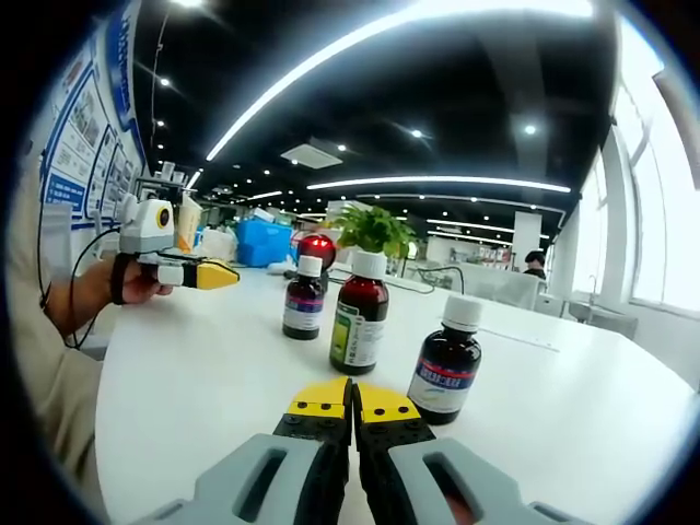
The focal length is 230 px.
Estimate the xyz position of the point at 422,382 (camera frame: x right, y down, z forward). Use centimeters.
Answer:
(4.5, 8.1, 14.8)

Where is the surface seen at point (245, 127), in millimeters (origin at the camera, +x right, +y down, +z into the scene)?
(-2077, -2594, 3240)

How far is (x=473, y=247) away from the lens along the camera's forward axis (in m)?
4.76

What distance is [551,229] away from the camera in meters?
4.22

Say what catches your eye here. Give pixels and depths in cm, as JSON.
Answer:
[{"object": "tall bottle", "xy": [359, 312], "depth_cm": 19.9}, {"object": "white table", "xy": [197, 383], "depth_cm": 13.3}]

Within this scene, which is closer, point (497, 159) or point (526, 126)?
point (526, 126)

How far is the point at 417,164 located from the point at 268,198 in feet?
12.32

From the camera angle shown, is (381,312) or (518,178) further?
(518,178)

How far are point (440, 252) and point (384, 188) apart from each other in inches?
74.80

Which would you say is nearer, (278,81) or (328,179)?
(278,81)

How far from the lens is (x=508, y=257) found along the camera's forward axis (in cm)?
439.7

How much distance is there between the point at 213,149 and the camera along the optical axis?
375.0 centimetres

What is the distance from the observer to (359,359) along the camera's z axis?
0.21 meters

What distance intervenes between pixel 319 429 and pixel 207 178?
7231 millimetres

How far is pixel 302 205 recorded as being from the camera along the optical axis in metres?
5.39

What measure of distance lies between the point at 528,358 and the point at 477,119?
10.222 ft

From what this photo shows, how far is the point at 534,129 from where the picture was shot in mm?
1910

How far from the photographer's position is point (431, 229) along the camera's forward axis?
5.14 meters
